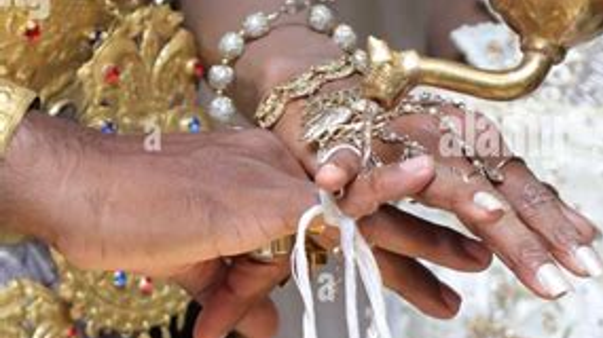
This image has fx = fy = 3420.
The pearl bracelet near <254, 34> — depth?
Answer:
~1.59 m
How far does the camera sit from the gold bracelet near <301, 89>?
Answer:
~1.51 m
